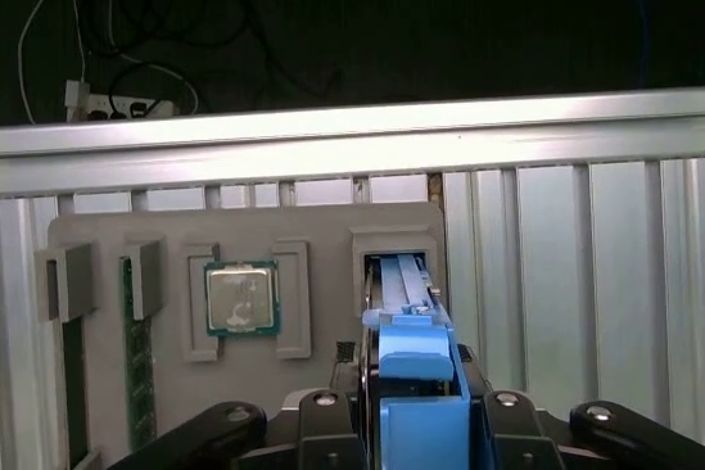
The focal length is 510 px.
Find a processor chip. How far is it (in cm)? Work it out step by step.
Location: (240, 289)
Edge pixels: (240, 262), (243, 334)
Apparent span = √((243 − 240)² + (334 − 262)²) = 72 px
Real span ≈ 3.6 cm
Distance from the camera = focal length × real span ÷ apparent span = 510 × 3.6 ÷ 72 = 25.5 cm
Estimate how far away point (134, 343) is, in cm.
24.7
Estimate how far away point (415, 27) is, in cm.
110.2
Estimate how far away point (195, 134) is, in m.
0.271
